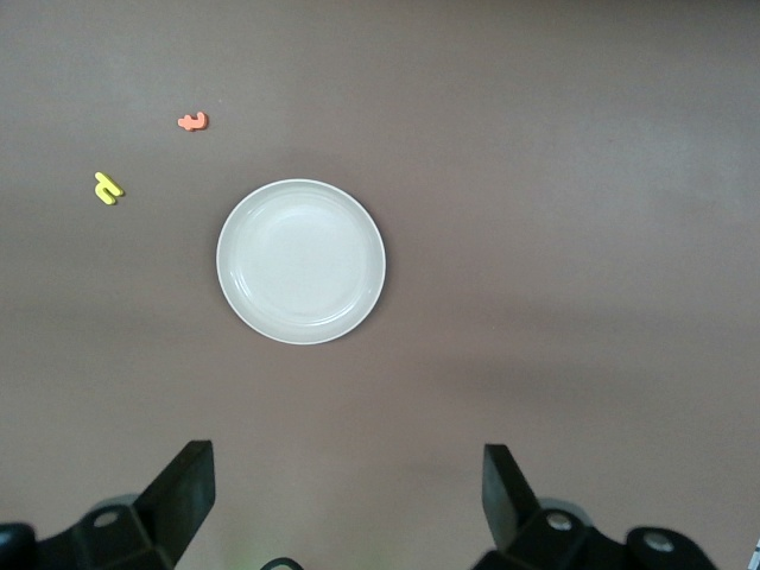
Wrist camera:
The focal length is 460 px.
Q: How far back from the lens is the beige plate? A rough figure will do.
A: 56 cm.
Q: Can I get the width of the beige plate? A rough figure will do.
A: 20 cm.
